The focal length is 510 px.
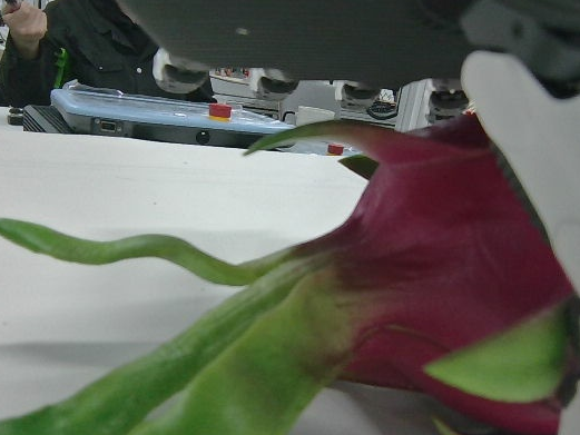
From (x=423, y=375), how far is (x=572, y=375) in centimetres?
4.6

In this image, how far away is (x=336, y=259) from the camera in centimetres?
13.8

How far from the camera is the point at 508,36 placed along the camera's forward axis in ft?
0.235

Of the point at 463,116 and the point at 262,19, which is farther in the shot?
the point at 463,116

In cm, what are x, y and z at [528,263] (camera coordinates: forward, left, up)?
(11.6, -5.4, -1.0)

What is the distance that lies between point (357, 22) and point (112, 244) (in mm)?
102

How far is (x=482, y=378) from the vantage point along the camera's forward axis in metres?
0.101

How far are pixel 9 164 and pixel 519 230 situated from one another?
14.40 inches

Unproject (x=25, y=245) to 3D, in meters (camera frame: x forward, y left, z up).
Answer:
(0.155, 0.078, -0.008)

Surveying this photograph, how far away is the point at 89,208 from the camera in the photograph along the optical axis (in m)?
0.313

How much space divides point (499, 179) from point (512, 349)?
0.040 m

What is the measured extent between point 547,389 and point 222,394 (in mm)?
65

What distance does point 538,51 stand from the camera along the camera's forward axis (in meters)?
0.069

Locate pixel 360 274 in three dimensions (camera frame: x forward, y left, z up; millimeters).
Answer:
(134, -18, -15)

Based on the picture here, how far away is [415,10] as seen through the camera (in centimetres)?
8.4

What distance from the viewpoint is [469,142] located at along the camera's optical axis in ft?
0.428

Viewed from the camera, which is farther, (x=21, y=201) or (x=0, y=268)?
(x=21, y=201)

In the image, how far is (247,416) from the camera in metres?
0.111

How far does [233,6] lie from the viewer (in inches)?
3.37

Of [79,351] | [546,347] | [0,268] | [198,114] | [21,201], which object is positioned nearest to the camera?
[546,347]

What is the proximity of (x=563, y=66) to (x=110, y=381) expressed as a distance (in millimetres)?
119

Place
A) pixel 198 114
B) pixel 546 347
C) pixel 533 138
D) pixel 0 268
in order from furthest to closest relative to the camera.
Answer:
pixel 198 114 → pixel 0 268 → pixel 546 347 → pixel 533 138
